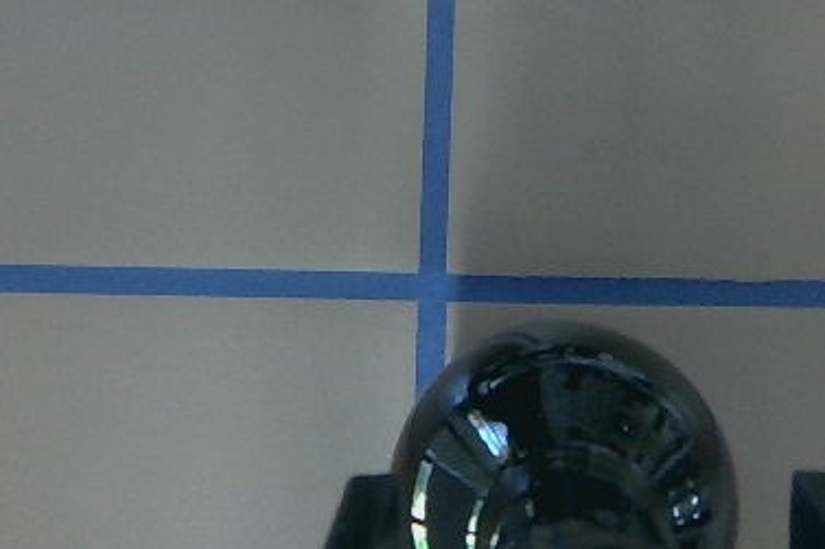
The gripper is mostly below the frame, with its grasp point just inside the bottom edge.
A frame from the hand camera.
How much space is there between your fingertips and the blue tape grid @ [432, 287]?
8.1 in.
